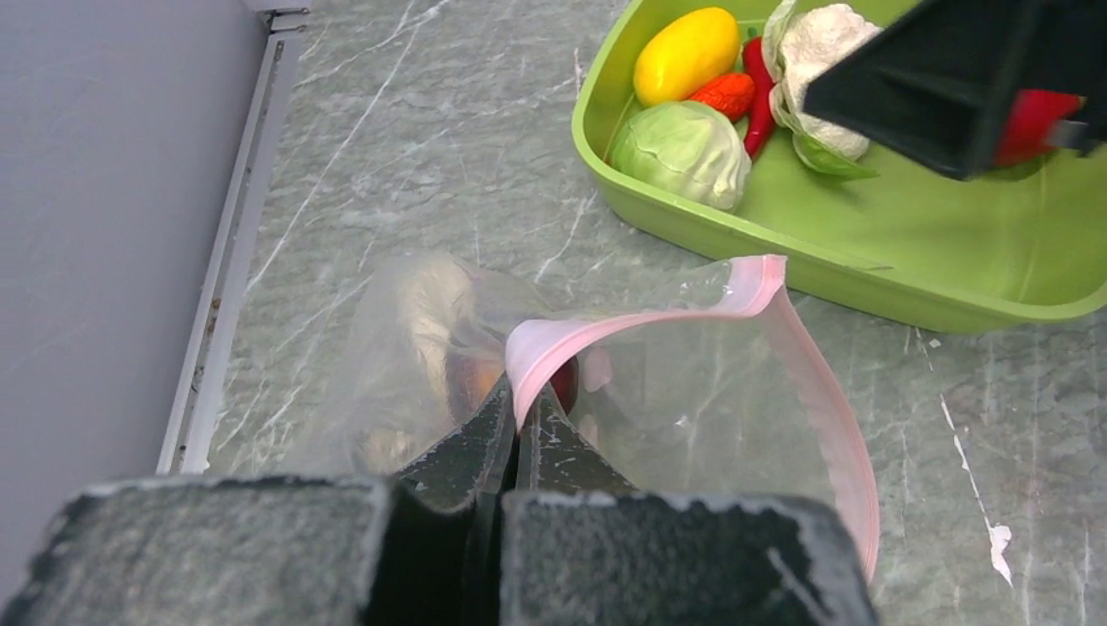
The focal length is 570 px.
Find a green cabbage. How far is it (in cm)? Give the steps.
Position in the image: (678, 150)
Opposite edges: (625, 124), (748, 172)
Span in the image = √((748 − 625)² + (172 − 124)²) = 132 px
Real span ≈ 8.9 cm
Distance from the camera = focal length × real span ÷ span in the image = 570 × 8.9 ÷ 132 = 38.4 cm
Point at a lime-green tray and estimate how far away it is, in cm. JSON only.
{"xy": [947, 254], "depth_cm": 41.7}
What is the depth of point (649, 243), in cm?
44.2
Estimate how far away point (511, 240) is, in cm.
45.1
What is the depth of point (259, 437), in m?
0.39
